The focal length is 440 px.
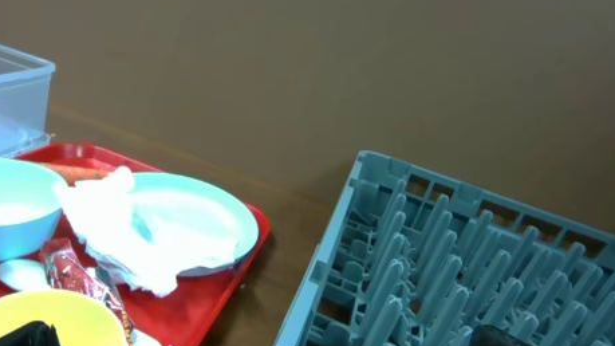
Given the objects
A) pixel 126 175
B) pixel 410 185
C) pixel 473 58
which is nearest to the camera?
pixel 126 175

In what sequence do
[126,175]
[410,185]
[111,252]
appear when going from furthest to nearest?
[410,185] > [126,175] > [111,252]

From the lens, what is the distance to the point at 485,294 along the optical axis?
466mm

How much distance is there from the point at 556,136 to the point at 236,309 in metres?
0.427

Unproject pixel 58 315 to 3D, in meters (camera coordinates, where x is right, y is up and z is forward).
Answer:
(-0.135, -0.077, 0.219)

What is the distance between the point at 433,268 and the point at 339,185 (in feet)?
0.648

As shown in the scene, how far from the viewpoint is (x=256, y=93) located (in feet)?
1.982

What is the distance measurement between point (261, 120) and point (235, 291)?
0.933 ft

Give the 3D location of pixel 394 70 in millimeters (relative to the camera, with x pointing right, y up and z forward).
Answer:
(106, 127, 558)

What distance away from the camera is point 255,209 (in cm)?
52.7

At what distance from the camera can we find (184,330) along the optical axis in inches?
13.18

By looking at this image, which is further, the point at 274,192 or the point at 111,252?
the point at 274,192

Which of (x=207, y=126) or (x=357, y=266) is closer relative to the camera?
(x=357, y=266)

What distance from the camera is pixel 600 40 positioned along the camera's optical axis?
0.506 m

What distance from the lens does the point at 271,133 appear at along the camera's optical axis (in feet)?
2.036

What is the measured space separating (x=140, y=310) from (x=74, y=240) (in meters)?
0.108

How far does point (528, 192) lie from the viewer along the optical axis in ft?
1.890

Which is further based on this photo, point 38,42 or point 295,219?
point 38,42

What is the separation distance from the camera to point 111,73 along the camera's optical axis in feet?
2.106

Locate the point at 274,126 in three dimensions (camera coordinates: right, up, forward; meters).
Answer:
(-0.049, 0.065, 0.616)

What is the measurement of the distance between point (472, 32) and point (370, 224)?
0.260 meters

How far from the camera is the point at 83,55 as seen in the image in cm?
64.2

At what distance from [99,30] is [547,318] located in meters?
0.672
